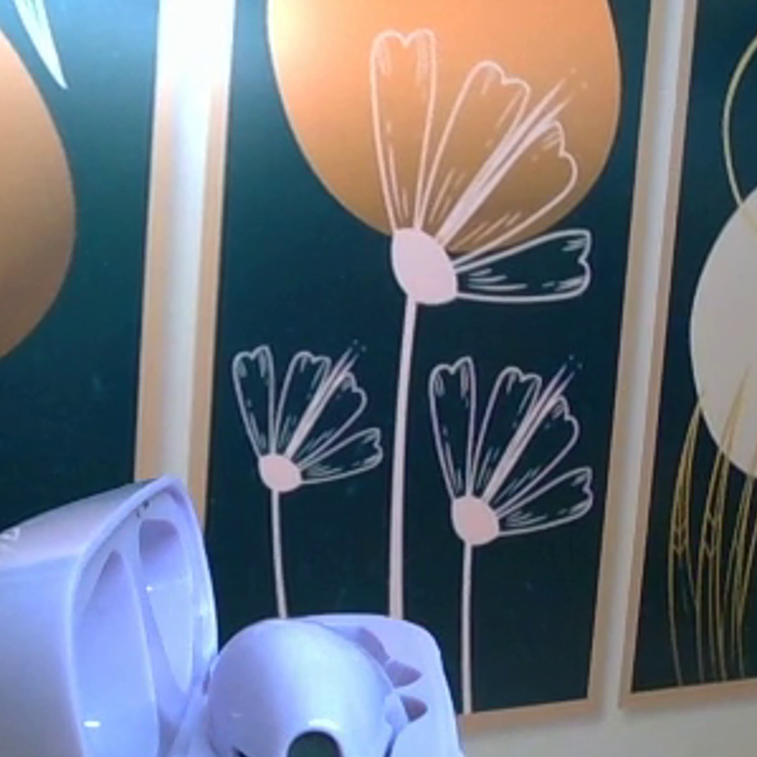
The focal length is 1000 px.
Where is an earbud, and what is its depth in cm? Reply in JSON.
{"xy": [305, 712], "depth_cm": 6.3}
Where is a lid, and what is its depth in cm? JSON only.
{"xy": [74, 629], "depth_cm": 6.4}
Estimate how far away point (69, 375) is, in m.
0.545
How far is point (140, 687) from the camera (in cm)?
7.4
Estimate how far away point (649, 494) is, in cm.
74.6
